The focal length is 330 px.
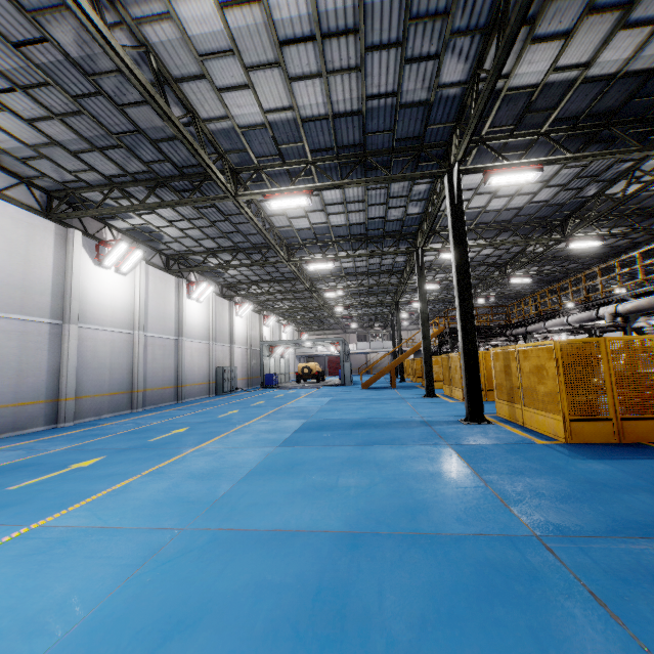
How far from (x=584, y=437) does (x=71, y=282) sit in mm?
17648

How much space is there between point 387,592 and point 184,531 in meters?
2.51

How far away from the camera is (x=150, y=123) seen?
9.62 metres

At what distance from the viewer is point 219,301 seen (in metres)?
27.2

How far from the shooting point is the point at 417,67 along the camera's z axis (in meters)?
8.18

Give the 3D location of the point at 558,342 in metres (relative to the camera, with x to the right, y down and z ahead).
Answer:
(5.18, 0.35, 7.35)

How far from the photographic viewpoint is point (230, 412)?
14602 mm

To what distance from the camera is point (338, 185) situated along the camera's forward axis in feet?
37.0

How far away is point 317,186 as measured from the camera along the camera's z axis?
1141cm

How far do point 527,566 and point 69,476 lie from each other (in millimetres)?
7578

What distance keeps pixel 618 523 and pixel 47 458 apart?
10811 millimetres

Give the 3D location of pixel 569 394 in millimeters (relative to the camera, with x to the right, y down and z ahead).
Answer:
(5338, 1489, 7218)

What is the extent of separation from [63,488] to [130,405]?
1218cm

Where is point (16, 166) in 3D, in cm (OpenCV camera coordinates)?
(-1069, -554, 1128)

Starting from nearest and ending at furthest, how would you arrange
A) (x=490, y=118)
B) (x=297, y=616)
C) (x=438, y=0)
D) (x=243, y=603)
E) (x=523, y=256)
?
1. (x=297, y=616)
2. (x=243, y=603)
3. (x=438, y=0)
4. (x=490, y=118)
5. (x=523, y=256)

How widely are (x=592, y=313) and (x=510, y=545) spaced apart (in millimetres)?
13732

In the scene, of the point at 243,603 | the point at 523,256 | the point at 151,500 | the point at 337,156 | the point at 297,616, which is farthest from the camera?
the point at 523,256

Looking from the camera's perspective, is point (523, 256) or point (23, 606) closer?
point (23, 606)

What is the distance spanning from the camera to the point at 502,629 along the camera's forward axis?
2293 millimetres

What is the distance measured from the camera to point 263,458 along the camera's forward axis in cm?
698

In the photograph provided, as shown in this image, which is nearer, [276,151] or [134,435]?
[134,435]

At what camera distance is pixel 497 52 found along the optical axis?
22.4ft

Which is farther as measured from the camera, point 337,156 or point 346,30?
point 337,156
